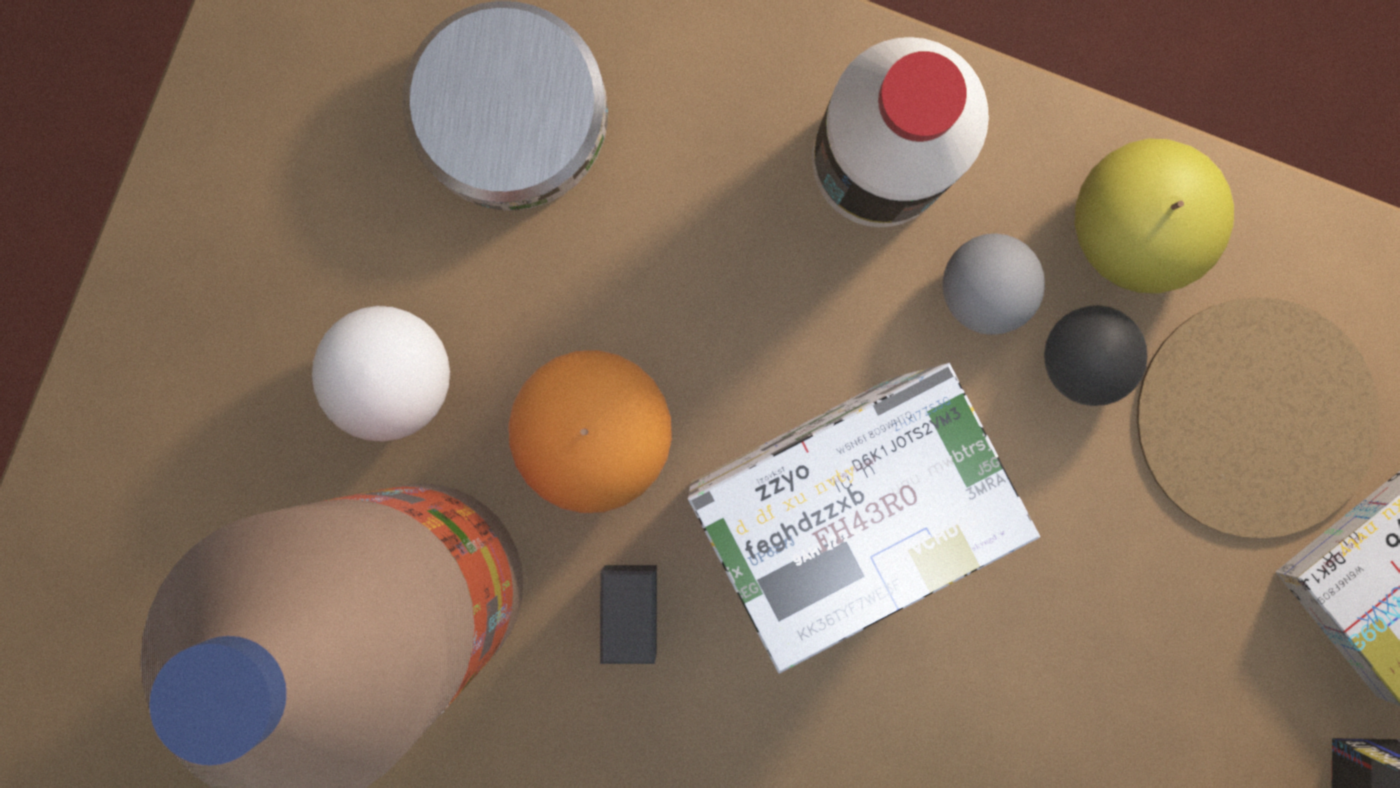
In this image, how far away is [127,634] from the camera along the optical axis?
2.358 ft

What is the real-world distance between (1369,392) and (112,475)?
0.549 m

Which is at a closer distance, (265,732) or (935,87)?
(265,732)

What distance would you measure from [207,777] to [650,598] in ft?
0.795

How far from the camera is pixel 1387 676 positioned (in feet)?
2.260

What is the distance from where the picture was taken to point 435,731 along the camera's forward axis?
0.718 metres

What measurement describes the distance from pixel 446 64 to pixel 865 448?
0.264 m

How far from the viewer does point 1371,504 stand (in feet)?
2.317

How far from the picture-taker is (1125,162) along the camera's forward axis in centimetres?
67.3

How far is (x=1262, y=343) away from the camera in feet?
2.351

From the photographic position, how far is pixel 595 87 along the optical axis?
68.9 cm

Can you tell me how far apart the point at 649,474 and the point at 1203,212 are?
0.812ft

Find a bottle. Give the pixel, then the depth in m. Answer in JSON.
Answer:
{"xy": [898, 131], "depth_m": 0.586}

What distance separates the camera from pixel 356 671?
45.4 cm

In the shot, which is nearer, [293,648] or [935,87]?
[293,648]

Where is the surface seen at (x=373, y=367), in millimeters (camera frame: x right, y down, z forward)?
(-132, -11, 664)

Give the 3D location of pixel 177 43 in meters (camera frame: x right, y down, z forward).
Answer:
(-0.230, -0.154, 0.724)

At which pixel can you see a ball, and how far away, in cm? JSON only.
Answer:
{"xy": [380, 373], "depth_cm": 66.4}

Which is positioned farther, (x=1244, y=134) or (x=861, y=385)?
(x=1244, y=134)
